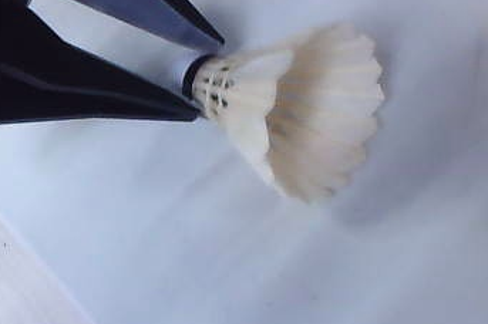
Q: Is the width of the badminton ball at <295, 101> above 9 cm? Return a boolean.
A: false
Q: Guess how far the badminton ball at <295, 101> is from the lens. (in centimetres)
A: 24.2 cm
